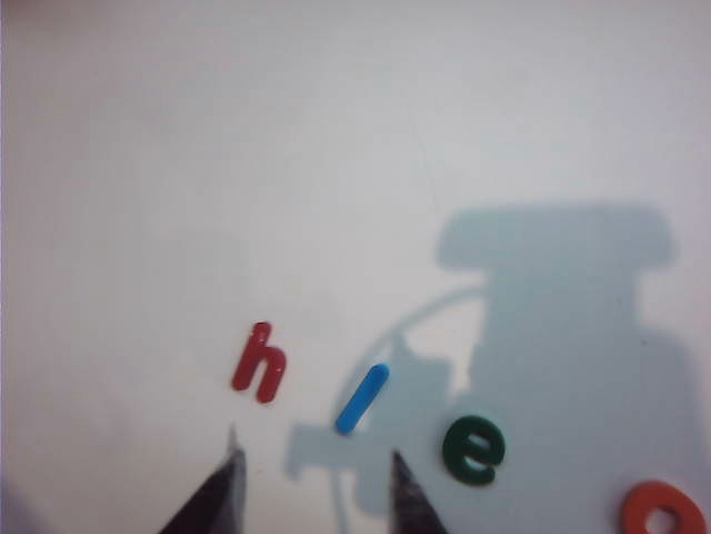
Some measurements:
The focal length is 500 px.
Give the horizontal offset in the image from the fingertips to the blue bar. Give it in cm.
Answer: 1.4 centimeters to the right
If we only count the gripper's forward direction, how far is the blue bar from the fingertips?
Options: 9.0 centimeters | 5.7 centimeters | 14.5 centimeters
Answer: 9.0 centimeters
